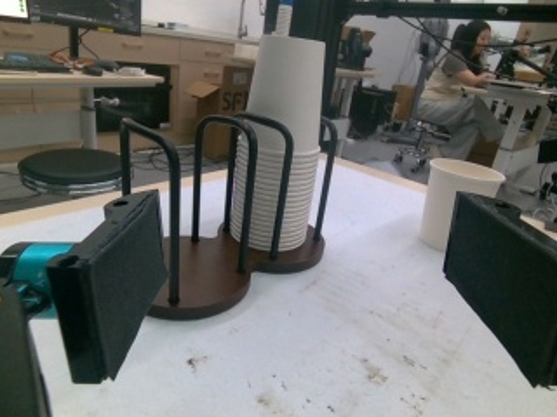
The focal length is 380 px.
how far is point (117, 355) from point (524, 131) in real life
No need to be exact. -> 121 inches
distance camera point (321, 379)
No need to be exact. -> 9 inches
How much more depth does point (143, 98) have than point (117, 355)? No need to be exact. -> 102 inches
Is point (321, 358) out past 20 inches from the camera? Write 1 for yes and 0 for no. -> 0
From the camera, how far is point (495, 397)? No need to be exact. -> 9 inches
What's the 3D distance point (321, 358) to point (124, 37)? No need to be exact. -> 103 inches
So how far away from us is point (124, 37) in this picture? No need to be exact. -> 93 inches
